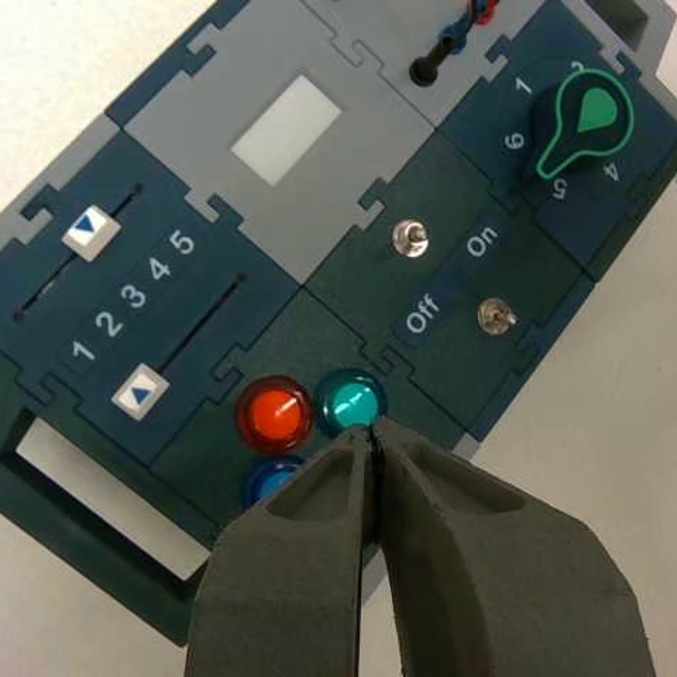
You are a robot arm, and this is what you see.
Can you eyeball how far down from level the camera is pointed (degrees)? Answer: 75
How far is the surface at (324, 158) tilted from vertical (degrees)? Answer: 89
